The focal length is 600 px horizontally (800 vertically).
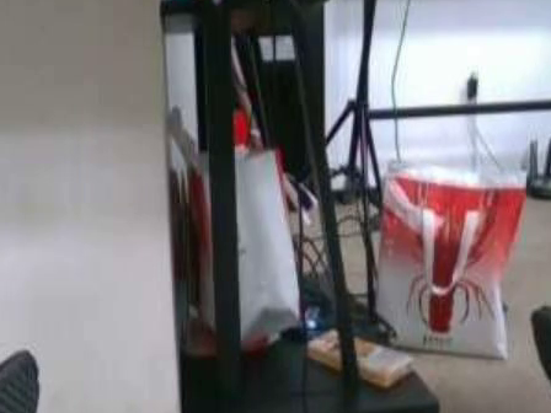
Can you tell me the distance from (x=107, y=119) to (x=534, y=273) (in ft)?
5.00

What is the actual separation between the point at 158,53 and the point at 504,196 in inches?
32.30

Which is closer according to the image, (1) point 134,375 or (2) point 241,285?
(1) point 134,375

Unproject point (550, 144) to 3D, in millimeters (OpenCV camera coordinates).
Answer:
(1366, -219, 3122)

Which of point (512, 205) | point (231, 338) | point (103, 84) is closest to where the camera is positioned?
point (103, 84)

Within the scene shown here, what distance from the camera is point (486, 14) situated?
3057 mm

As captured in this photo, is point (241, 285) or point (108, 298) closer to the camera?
point (108, 298)

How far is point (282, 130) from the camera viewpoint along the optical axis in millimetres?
2803

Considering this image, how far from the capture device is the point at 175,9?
0.92m

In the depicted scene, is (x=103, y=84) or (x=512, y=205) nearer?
(x=103, y=84)

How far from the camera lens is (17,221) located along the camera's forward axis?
0.77 m

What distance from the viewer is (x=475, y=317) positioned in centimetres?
131.3

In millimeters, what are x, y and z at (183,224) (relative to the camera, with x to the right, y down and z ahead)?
(-167, 28, 1108)

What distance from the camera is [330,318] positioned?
4.177ft

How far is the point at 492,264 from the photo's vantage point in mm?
1290

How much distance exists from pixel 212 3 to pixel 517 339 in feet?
3.16

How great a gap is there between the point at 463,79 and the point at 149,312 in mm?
2581

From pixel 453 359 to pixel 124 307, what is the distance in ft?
2.67

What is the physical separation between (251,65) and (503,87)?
130.0cm

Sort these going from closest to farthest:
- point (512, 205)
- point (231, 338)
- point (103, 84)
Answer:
point (103, 84)
point (231, 338)
point (512, 205)

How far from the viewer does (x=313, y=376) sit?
1.06 metres

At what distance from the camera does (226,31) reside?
2.978ft

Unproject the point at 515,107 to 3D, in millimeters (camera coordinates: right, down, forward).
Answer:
(1142, -340, 2990)
